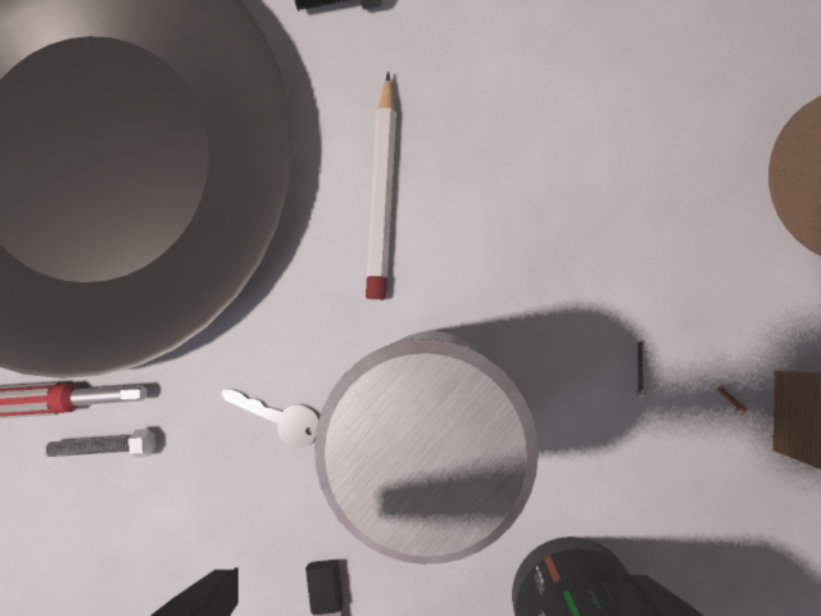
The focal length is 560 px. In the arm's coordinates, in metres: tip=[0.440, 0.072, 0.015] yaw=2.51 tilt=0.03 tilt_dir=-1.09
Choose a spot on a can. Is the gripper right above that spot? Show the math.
Can: pixel (426, 449)
Spot straight below the gripper: (432, 514)
Error right in the picture ≈ -0.001 m
Error up in the picture ≈ 0.019 m
Picture right, in the arm's axes = (cos(yaw), sin(yaw)) = (cos(2.51), sin(2.51)) = (-0.807, 0.590)
Picture up, in the arm's axes = (-sin(yaw), cos(yaw)) = (-0.590, -0.807)
Move = error right × picture right + error up × picture up = -0.001 × (-0.807, 0.590) + 0.019 × (-0.590, -0.807) = (-0.010, -0.016) m
Target = tip + move = (0.440, 0.072) + (-0.010, -0.016) = (0.430, 0.056) m
Distance to move = √((-0.010)² + (-0.016)²) = 0.019 m
Lined up (within 0.02 m)? 0.019 < 0.02, so yes
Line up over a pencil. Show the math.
Pencil: pixel (381, 195)
Spot straight below the gripper: (432, 514)
Error right in the picture ≈ -0.028 m
Error up in the picture ≈ 0.117 m
Picture right, in the arm's axes = (cos(yaw), sin(yaw)) = (cos(2.51), sin(2.51)) = (-0.807, 0.590)
Picture up, in the arm's axes = (-sin(yaw), cos(yaw)) = (-0.590, -0.807)
Move = error right × picture right + error up × picture up = -0.028 × (-0.807, 0.590) + 0.117 × (-0.590, -0.807) = (-0.046, -0.111) m
Target = tip + move = (0.440, 0.072) + (-0.046, -0.111) = (0.394, -0.039) m
Distance to move = √((-0.046)² + (-0.111)²) = 0.120 m
Lined up before the move (within 0.02 m)? 0.120 ≥ 0.02, so no
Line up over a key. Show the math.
Key: pixel (286, 420)
Spot straight below the gripper: (432, 514)
Error right in the picture ≈ -0.077 m
Error up in the picture ≈ 0.005 m
Picture right, in the arm's axes = (cos(yaw), sin(yaw)) = (cos(2.51), sin(2.51)) = (-0.807, 0.590)
Picture up, in the arm's axes = (-sin(yaw), cos(yaw)) = (-0.590, -0.807)
Move = error right × picture right + error up × picture up = -0.077 × (-0.807, 0.590) + 0.005 × (-0.590, -0.807) = (0.059, -0.049) m
Target = tip + move = (0.440, 0.072) + (0.059, -0.049) = (0.499, 0.023) m
Distance to move = √(0.059² + (-0.049)²) = 0.077 m
Lined up before the move (within 0.02 m)? 0.077 ≥ 0.02, so no
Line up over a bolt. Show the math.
Bolt: pixel (640, 372)
Spot straight below the gripper: (432, 514)
Error right in the picture ≈ 0.101 m
Error up in the picture ≈ 0.030 m
Picture right, in the arm's axes = (cos(yaw), sin(yaw)) = (cos(2.51), sin(2.51)) = (-0.807, 0.590)
Picture up, in the arm's axes = (-sin(yaw), cos(yaw)) = (-0.590, -0.807)
Move = error right × picture right + error up × picture up = 0.101 × (-0.807, 0.590) + 0.030 × (-0.590, -0.807) = (-0.099, 0.035) m
Target = tip + move = (0.440, 0.072) + (-0.099, 0.035) = (0.341, 0.107) m
Distance to move = √((-0.099)² + 0.035²) = 0.105 m
Lined up before the move (within 0.02 m)? 0.105 ≥ 0.02, so no
